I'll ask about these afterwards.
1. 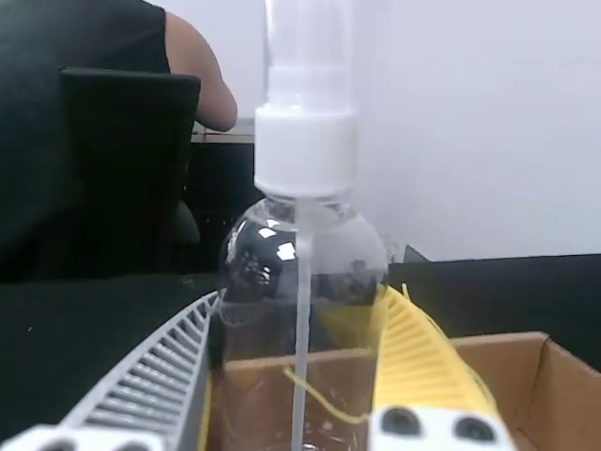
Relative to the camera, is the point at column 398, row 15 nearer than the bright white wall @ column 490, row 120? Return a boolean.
False
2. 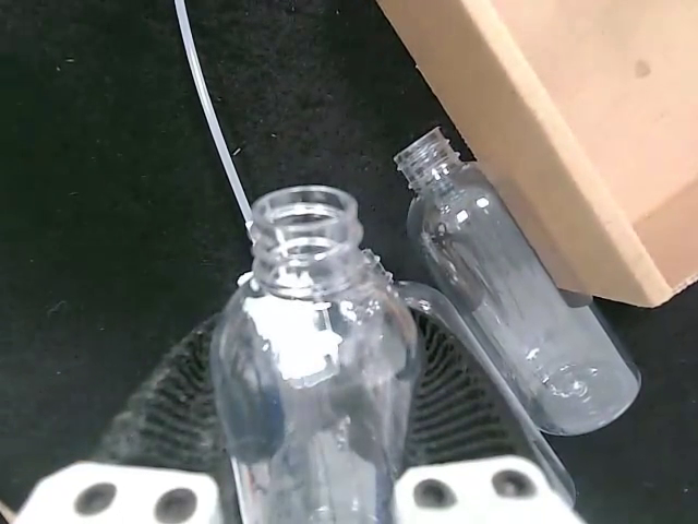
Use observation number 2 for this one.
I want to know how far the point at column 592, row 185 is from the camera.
Its depth is about 13.0 cm.
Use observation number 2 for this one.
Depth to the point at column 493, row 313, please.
Estimated at 16.5 cm.
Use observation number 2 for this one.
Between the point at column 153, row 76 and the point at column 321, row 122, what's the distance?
That's roughly 6.0 cm.
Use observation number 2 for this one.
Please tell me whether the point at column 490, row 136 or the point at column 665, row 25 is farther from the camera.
The point at column 665, row 25, by depth.
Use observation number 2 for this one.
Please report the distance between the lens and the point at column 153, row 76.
Somewhere near 17.2 cm.
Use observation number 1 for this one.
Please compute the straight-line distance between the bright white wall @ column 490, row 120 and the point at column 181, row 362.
It comes to 105.8 cm.
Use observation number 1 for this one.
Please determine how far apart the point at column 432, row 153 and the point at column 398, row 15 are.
The distance is about 45.6 cm.
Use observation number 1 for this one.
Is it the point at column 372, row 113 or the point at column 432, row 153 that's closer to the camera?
Pretty sure it's the point at column 432, row 153.
